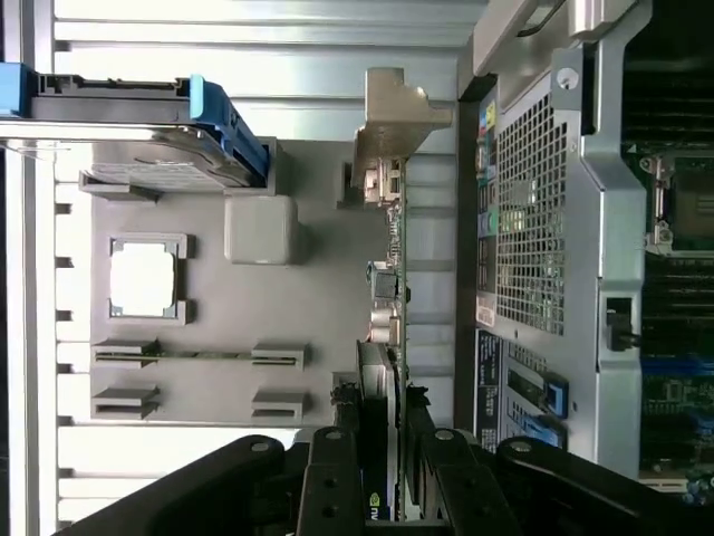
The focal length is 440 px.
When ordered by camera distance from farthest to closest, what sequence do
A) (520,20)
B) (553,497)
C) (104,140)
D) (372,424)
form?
1. (520,20)
2. (104,140)
3. (372,424)
4. (553,497)

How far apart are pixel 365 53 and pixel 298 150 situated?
8.8 centimetres

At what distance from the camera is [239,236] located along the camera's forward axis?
0.18 m

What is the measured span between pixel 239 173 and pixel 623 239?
0.20 meters

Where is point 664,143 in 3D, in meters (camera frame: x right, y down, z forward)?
(0.218, -0.092, 0.307)

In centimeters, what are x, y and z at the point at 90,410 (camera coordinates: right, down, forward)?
(-18.3, 9.5, 30.1)

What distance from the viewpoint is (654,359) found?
0.31 metres

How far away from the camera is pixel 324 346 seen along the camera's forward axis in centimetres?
32.2

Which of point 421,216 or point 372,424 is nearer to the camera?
point 372,424

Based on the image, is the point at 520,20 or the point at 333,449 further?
the point at 520,20

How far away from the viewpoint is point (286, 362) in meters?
0.30

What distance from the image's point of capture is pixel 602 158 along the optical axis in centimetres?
17.2

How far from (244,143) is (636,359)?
0.647 ft

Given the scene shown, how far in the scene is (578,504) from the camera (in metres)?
0.09

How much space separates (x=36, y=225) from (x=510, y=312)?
1.129 feet

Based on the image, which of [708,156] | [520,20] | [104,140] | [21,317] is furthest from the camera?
[21,317]

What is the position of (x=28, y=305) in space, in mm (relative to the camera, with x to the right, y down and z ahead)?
(-248, 24, 329)

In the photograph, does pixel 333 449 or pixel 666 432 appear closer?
pixel 333 449

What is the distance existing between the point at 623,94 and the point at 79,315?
42.7 centimetres

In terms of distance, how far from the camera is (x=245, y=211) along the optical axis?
0.590ft

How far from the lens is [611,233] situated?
0.16 meters

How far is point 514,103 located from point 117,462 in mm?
370

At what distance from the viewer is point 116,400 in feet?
0.98
